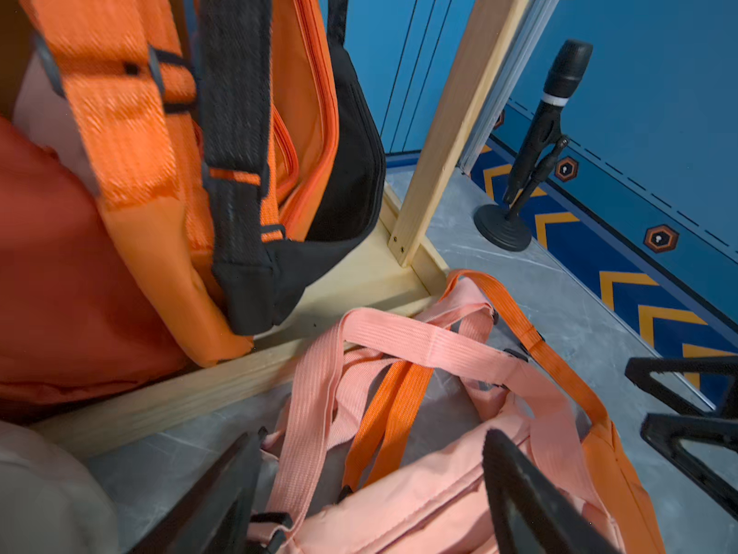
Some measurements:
Please report how much more distance separates the camera from the spot at (611, 410) than from the spot at (372, 157). [mm] 93 mm
Out of the spot at (304, 211) and the spot at (377, 344), which one is the farther away? The spot at (377, 344)
What's the depth of the spot at (371, 334) in this frame? [mm] 309 mm
Estimate the distance from the camera to the spot at (299, 476). [mm] 234 mm
Depth estimate for the spot at (423, 115), please. [mm] 633 mm
How far would I have to move to get from the spot at (371, 334) to the spot at (377, 344) in a straight line? [mm] 12 mm
Not the pixel distance, the real one: how far is the spot at (304, 211) from the spot at (372, 157)? [mm] 103 mm
